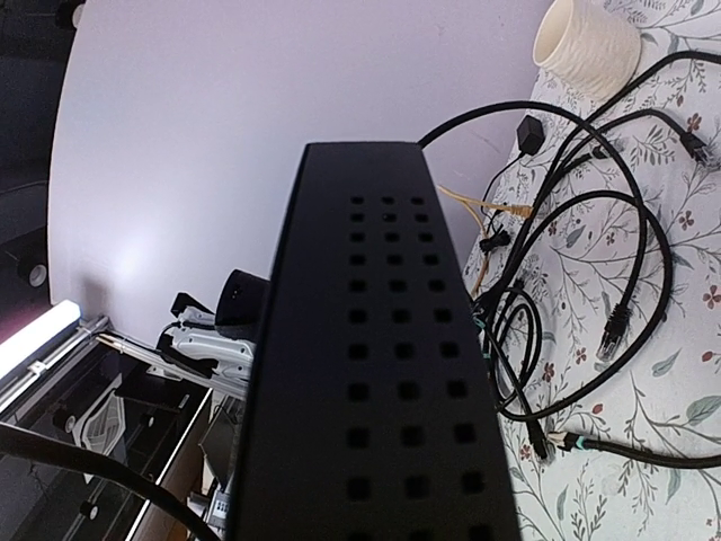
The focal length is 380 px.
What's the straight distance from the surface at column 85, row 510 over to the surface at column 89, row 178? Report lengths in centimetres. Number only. 447.0
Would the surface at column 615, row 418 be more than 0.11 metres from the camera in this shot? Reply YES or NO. YES
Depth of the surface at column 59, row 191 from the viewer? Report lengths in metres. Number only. 0.694
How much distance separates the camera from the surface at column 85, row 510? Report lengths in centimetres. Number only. 293.8
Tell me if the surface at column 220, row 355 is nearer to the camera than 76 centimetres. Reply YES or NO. YES
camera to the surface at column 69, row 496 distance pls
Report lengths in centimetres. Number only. 291.6
